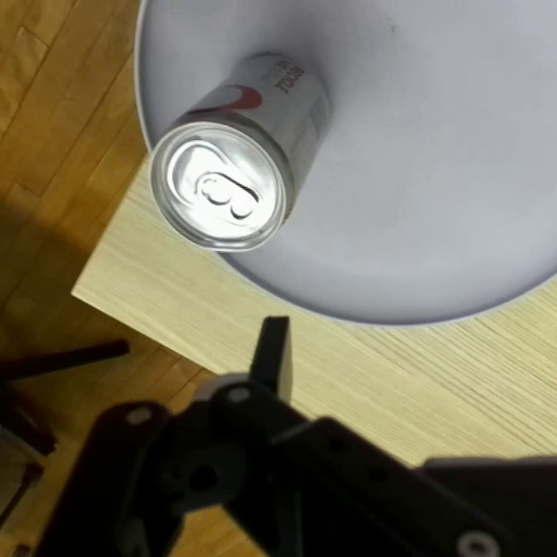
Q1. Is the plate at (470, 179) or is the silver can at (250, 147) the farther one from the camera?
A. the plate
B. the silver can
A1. A. the plate

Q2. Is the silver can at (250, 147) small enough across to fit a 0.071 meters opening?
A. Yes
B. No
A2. A. Yes

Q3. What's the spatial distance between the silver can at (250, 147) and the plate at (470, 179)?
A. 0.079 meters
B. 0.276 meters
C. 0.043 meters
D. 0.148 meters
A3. D. 0.148 meters

